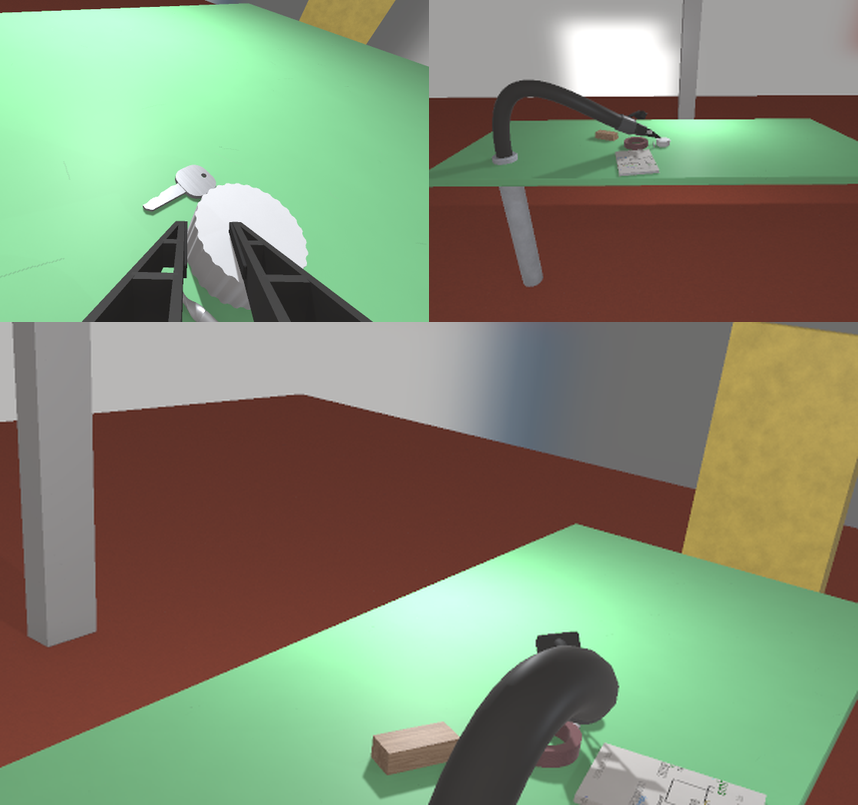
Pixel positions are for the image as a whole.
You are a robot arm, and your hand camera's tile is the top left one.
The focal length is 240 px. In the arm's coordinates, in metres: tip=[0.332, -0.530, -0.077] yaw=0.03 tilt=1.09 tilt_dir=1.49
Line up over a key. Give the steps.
Key: at (184, 185)
Going straight down, the gripper lands at: (207, 229)
Error right in the picture ≈ -0.008 m
Error up in the picture ≈ 0.044 m
Picture right, in the arm's axes = (cos(yaw), sin(yaw)) = (cos(0.03), sin(0.03)) = (1.000, 0.030)
Picture up, in the arm's axes = (-sin(yaw), cos(yaw)) = (-0.030, 1.000)
Move = error right × picture right + error up × picture up = -0.008 × (1.000, 0.030) + 0.044 × (-0.030, 1.000) = (-0.009, 0.044) m
New position = tip + move = (0.332, -0.530) + (-0.009, 0.044) = (0.323, -0.486) m
Length of the move = √((-0.009)² + 0.044²) = 0.045 m
Lined up before the move (within 0.02 m)? 0.045 ≥ 0.02, so no
